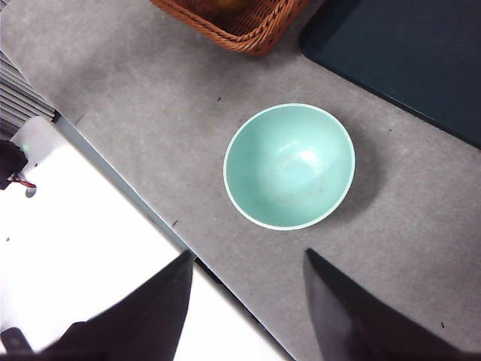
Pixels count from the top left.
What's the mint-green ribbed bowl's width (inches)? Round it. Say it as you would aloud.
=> five inches
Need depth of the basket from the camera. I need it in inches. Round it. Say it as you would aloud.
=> seventeen inches
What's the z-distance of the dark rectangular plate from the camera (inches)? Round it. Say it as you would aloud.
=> fourteen inches
